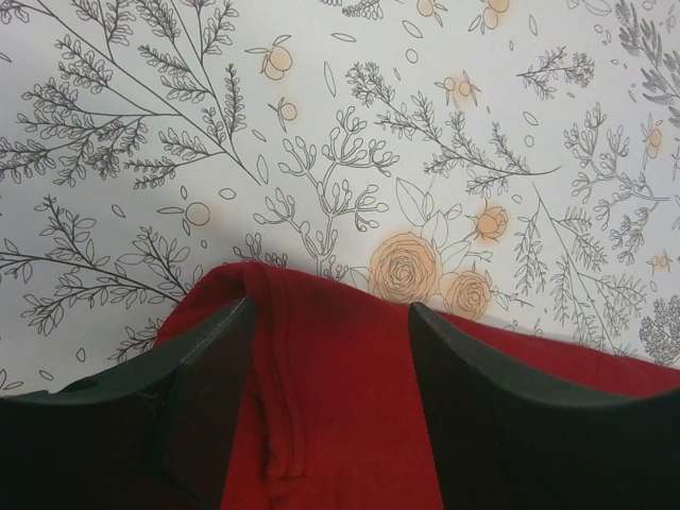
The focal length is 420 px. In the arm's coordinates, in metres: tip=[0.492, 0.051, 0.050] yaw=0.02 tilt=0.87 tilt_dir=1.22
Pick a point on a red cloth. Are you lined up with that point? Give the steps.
Red cloth: pixel (332, 435)
Going straight down, the gripper lands at: (308, 299)
Error right in the picture ≈ 0.012 m
Error up in the picture ≈ -0.062 m
Picture right, in the arm's axes = (cos(yaw), sin(yaw)) = (cos(0.02), sin(0.02)) = (1.000, 0.020)
Picture up, in the arm's axes = (-sin(yaw), cos(yaw)) = (-0.020, 1.000)
Move = error right × picture right + error up × picture up = 0.012 × (1.000, 0.020) + (-0.062) × (-0.020, 1.000) = (0.013, -0.062) m
Target = tip + move = (0.492, 0.051) + (0.013, -0.062) = (0.505, -0.011) m
Distance to move = √(0.013² + (-0.062)²) = 0.063 m
Lined up (within 0.02 m)? 0.063 ≥ 0.02, so no
